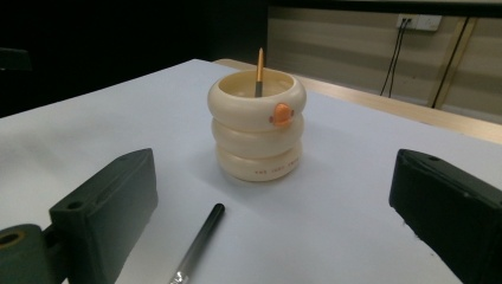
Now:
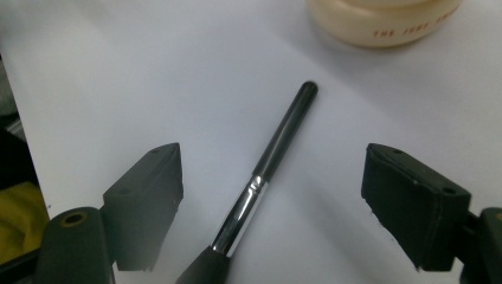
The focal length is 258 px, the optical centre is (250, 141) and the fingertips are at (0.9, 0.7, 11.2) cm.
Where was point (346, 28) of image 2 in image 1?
[241, 171]
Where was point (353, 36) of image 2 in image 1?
[245, 175]
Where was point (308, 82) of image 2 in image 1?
[218, 204]
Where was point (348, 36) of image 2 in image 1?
[242, 175]
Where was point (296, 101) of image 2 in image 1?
[209, 215]
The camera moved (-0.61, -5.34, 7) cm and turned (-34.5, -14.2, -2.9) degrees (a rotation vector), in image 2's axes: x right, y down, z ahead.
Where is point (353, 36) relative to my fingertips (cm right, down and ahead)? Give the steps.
Match in image 1: (245, 175)
Lens distortion: small
Corrected for the turn = (245, 175) rotated by (34.5, 14.2, 2.9) degrees = (318, 9)
Shift in x = 318 - 353 = -35 px
Pixels from centre = 318 - 250 = 68 px
Depth = (focal length * move right - pixels from centre * move ahead) / shift = (258 * (-0.61) - 68 * 7) / (-35) = (-157.38 - 476) / (-35) = -633.38 / (-35) = 18.1 cm
Right of the camera ~ 7.3 cm
Down from the camera ~ -7.5 cm
From the fingertips = (right, down, depth) - fingertips = (7.3, -7.5, 18.1) - (0.9, 0.7, 11.2) = (6.4, -8.2, 6.9) cm
If I closed now, would that point be between the fingertips? no
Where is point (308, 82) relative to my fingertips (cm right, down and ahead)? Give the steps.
Match in image 1: (218, 204)
Lens distortion: small
Corrected for the turn = (218, 204) rotated by (34.5, 14.2, 2.9) degrees = (285, 42)
Shift in y = 42 - 82 = -40 px
Pixels from centre = 42 - 141 = -99 px
Depth = (focal length * move down - pixels from centre * move ahead) / shift = (258 * (-5.34) - (-99) * 7) / (-40) = (-1377.72 - (-693)) / (-40) = -684.72 / (-40) = 17.1 cm
Right of the camera = (x - centre x) * depth / focal length = (308 - 250) * 17.1 / 258 = 3.8 cm
Down from the camera = (y - centre y) * depth / focal length = (82 - 141) * 17.1 / 258 = -3.9 cm
From the fingertips = (right, down, depth) - fingertips = (3.8, -3.9, 17.1) - (0.9, 0.7, 11.2) = (2.9, -4.6, 5.9) cm
If I closed now, would that point be between the fingertips? no
